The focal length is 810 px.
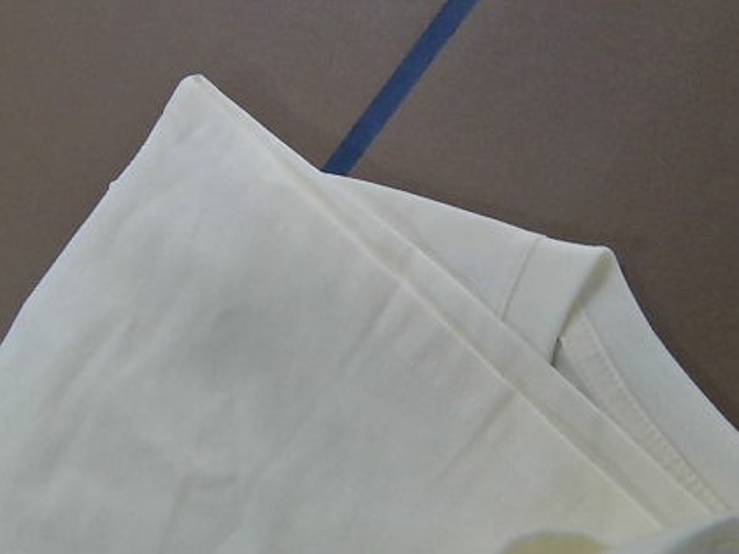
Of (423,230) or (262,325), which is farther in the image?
(262,325)

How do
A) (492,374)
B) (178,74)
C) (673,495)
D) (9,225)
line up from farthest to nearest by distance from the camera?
(9,225) → (178,74) → (492,374) → (673,495)

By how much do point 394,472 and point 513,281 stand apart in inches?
3.04

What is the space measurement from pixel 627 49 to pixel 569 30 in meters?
0.021

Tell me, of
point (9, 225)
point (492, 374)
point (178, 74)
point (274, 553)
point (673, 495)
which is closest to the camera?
point (673, 495)

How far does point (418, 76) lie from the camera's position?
0.294 meters

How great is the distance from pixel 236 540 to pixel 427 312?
0.368ft

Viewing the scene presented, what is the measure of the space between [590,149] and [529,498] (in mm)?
116

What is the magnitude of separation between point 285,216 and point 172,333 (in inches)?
2.68

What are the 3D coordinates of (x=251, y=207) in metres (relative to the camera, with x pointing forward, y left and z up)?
(0.299, 0.043, 0.025)

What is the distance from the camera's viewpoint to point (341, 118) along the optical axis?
0.305m

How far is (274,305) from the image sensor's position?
0.295 m

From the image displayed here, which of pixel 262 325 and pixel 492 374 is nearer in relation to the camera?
pixel 492 374

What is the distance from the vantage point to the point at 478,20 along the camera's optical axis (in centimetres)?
28.8

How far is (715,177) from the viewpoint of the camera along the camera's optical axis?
0.250 meters

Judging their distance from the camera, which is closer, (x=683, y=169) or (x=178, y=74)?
(x=683, y=169)

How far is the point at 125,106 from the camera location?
34.7 cm

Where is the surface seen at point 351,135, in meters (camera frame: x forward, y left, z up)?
(0.301, 0.006, 0.052)

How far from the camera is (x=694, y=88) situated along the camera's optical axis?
0.256 metres

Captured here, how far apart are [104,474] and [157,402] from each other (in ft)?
0.126

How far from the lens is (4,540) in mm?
344

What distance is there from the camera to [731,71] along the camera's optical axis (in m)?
0.252

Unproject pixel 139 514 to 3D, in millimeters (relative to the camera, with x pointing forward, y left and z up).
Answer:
(318, 89, -92)
